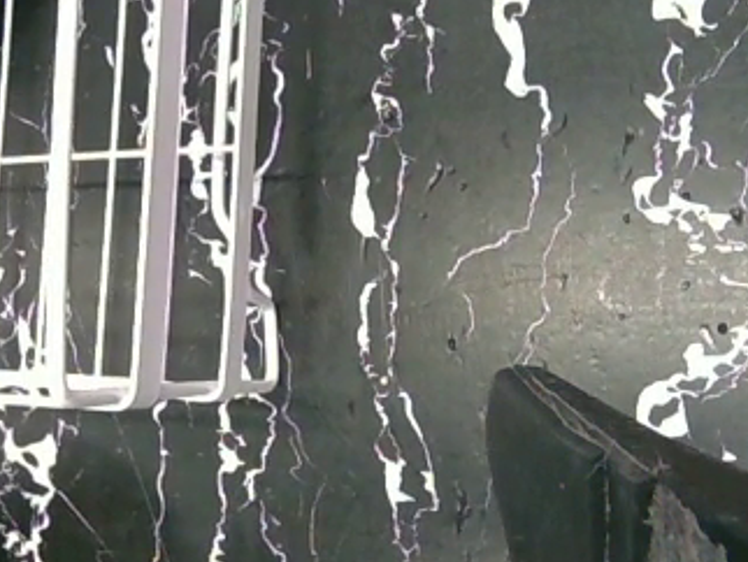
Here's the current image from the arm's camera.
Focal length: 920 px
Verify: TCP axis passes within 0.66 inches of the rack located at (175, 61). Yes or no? no
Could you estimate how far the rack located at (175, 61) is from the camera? approximately 10.2 inches
